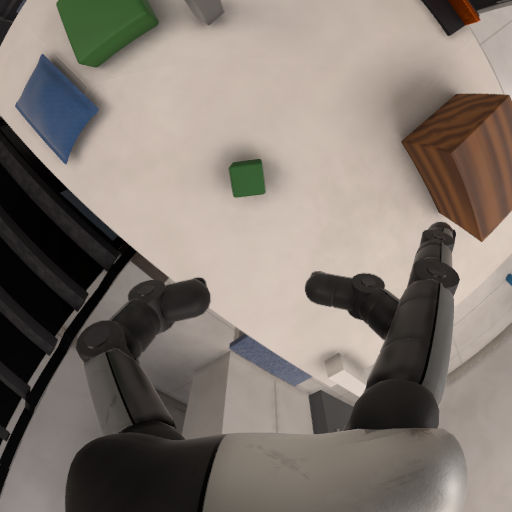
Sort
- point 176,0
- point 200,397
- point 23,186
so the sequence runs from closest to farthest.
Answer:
1. point 176,0
2. point 23,186
3. point 200,397

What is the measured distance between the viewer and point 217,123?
359mm

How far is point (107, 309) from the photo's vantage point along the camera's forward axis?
5.092 ft

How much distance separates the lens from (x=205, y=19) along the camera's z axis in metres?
0.248

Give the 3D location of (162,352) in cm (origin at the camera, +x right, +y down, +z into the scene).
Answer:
(-72.6, 74.9, 175.3)

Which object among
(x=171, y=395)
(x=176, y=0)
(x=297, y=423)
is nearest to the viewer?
(x=176, y=0)

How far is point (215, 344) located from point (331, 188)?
1528 millimetres

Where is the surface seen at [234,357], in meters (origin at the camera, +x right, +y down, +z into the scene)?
(-0.153, 0.724, 1.683)

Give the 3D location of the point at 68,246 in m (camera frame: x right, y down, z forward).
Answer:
(-0.913, -0.046, 0.981)

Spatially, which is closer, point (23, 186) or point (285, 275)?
point (285, 275)

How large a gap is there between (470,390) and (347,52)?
318.3 centimetres

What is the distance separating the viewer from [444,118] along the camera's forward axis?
0.948 ft

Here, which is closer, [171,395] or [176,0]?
[176,0]

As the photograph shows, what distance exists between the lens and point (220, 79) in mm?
323

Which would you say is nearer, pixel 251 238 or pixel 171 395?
pixel 251 238

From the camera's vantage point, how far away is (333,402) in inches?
78.62

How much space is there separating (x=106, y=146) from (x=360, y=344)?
2.447 feet

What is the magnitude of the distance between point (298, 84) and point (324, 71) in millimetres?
50

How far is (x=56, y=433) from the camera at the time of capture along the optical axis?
1.080 m

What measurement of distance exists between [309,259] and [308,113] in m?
0.269

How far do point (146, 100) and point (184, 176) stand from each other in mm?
153

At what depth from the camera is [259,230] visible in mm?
451

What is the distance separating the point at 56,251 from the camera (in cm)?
90.7
